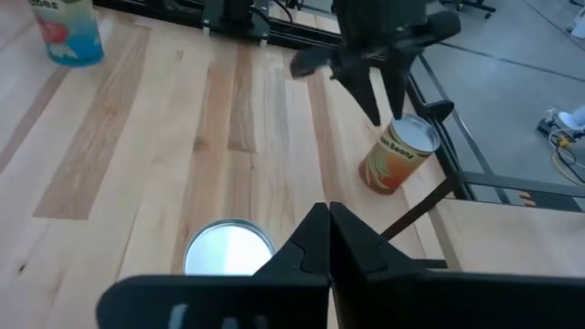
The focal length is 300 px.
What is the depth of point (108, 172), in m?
0.34
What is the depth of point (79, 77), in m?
0.41
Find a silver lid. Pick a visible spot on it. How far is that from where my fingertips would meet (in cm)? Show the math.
Where the fingertips would meet: pixel (324, 216), depth ~ 10.9 cm
Silver lid: pixel (417, 133), depth ~ 37.6 cm
Forward = object depth - fingertip depth = 37.6 - 10.9 = 26.7 cm
Right of the fingertips ~ 14.4 cm
Down from the fingertips ~ -5.9 cm
Straight-line distance = sqrt(forward**2 + right**2 + down**2) = sqrt(26.7**2 + 14.4**2 + (-5.9)**2) = 30.9 cm
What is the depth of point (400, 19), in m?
0.28
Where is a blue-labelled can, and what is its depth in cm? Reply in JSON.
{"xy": [66, 16], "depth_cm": 37.0}
